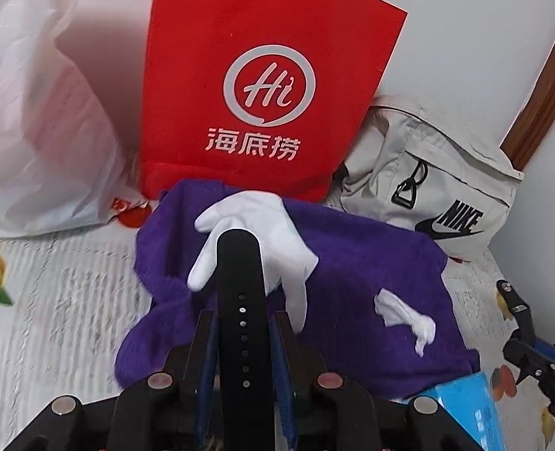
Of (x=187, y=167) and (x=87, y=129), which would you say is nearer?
(x=87, y=129)

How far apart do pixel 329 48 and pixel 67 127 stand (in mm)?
233

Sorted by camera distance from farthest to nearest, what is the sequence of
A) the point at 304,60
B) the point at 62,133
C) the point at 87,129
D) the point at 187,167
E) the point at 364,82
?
the point at 187,167, the point at 364,82, the point at 304,60, the point at 87,129, the point at 62,133

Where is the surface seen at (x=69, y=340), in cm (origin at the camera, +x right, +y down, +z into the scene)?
(-16.9, 9.4, 20.7)

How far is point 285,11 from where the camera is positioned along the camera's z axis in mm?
220

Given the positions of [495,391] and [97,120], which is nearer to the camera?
[97,120]

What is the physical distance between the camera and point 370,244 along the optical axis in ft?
1.296

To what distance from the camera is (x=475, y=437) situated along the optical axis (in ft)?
0.649

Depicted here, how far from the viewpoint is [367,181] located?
40.5cm

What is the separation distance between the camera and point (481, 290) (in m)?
0.448

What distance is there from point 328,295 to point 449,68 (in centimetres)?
42.0

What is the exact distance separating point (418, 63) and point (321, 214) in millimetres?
294

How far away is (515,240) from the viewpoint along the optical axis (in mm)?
592

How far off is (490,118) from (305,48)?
506mm

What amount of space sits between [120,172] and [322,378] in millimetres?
306

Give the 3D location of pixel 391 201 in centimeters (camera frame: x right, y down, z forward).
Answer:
(14.6, -3.1, 38.6)

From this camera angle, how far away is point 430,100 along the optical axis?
1.526 ft

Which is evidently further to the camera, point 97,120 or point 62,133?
point 97,120

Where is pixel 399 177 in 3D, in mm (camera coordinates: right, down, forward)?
(157, -62, 381)

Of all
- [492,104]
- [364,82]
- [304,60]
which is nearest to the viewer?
[304,60]

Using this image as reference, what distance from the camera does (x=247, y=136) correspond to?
0.308 m

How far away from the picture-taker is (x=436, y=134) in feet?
1.147

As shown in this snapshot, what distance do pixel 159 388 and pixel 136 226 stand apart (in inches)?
10.68
